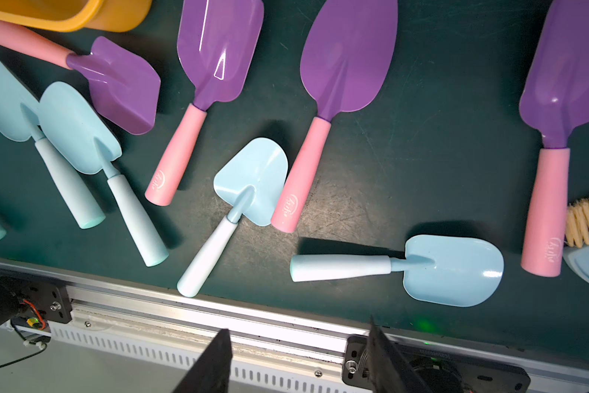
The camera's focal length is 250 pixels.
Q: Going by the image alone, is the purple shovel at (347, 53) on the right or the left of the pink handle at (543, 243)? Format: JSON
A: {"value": "left"}
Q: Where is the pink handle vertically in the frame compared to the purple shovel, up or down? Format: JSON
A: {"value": "down"}
